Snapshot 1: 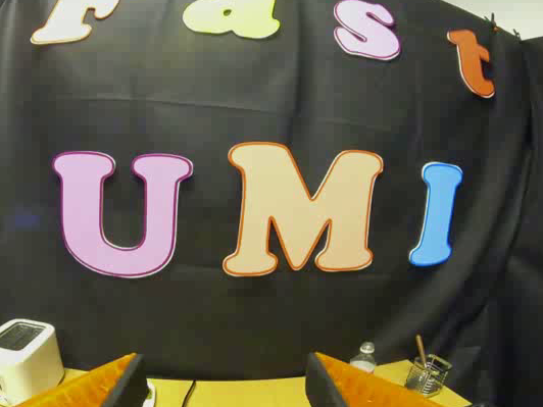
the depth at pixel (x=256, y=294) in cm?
approx. 67.8 centimeters

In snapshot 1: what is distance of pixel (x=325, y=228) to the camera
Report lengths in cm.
approx. 69.2 centimeters

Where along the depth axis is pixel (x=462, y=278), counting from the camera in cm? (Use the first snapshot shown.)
approx. 75.7 centimeters

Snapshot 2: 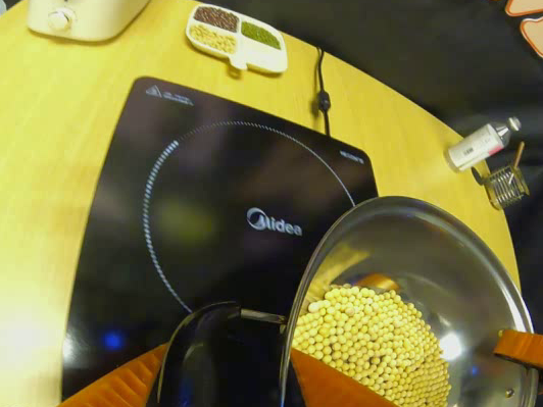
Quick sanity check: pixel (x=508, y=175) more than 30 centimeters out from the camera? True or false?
true

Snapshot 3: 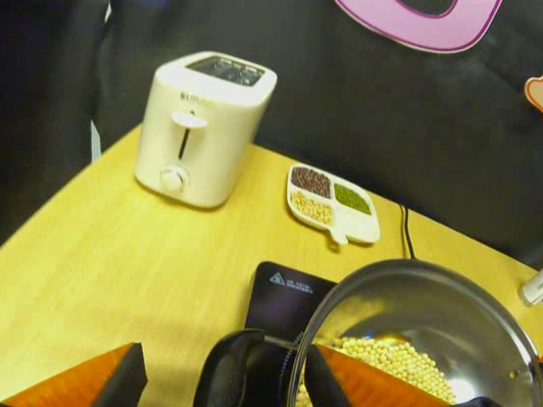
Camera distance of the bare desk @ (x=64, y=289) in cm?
approx. 23.4 centimeters

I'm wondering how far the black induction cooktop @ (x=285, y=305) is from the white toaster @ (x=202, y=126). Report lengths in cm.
approx. 21.4 centimeters

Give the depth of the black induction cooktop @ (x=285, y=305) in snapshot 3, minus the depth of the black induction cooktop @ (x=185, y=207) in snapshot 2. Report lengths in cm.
4.1 centimeters

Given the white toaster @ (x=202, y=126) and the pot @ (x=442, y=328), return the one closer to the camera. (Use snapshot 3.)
the pot

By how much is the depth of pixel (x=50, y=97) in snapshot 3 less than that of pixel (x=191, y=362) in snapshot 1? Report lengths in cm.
19.6 centimeters

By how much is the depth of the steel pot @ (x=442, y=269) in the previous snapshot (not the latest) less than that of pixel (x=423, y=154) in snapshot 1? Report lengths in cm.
50.8 centimeters

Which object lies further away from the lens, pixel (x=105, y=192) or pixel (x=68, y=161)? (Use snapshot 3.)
pixel (x=68, y=161)

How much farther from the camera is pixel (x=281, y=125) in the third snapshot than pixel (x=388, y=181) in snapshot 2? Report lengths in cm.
10.4 centimeters

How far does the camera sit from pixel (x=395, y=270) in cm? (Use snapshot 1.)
approx. 73.0 centimeters

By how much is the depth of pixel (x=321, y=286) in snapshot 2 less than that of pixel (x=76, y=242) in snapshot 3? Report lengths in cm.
7.9 centimeters

